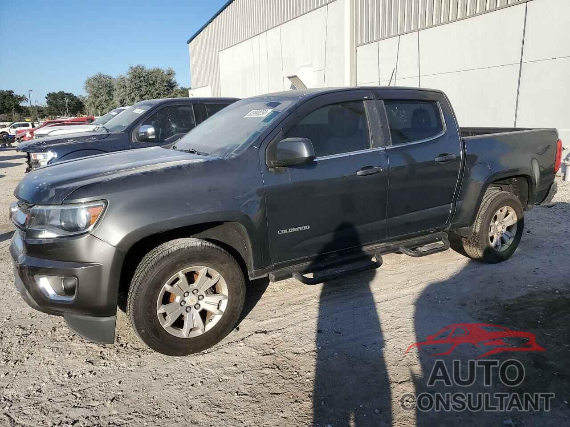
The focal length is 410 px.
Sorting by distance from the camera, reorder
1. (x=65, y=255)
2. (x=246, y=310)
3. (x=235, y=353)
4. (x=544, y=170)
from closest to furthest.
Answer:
(x=65, y=255) → (x=235, y=353) → (x=246, y=310) → (x=544, y=170)

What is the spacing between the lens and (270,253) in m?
3.23

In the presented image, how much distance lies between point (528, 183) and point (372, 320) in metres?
2.84

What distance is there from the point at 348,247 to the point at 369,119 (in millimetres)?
1184

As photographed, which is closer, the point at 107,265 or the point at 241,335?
the point at 107,265

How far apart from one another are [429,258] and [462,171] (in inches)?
50.8

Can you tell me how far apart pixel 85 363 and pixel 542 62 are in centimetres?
1189

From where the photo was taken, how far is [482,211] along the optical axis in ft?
14.6

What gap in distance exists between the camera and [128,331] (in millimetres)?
3426

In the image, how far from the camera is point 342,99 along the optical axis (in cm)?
361

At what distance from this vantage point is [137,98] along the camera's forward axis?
137 feet

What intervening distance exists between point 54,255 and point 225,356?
1372 millimetres

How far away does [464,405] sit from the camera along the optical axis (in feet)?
8.12

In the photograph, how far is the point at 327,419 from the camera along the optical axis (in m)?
2.37

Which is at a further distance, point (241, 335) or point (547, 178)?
point (547, 178)

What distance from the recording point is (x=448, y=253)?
517cm

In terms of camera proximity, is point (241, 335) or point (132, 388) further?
point (241, 335)

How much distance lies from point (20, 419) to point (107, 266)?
1002 millimetres

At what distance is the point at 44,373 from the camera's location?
9.39 feet

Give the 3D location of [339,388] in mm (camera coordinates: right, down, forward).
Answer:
(355, 1132, 2627)

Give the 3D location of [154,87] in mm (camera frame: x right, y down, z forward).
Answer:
(-13510, -13004, 42031)

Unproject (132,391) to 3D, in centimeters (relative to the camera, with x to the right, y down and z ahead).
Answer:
(-100, 117, 268)

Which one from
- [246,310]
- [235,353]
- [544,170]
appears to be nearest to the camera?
[235,353]
